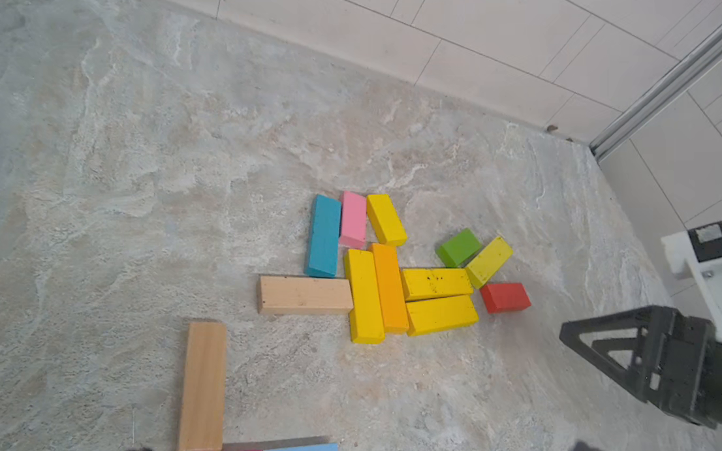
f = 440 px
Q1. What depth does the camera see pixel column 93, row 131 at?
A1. Somewhere near 15.5 inches.

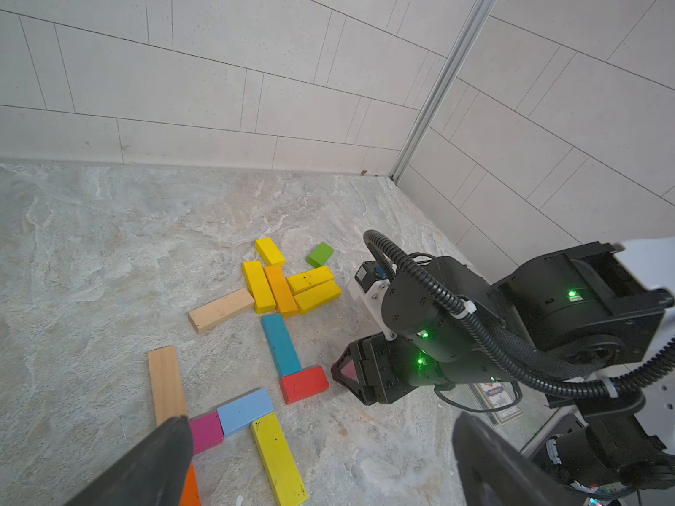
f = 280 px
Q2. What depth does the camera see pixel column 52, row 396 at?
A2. Somewhere near 10.1 inches.

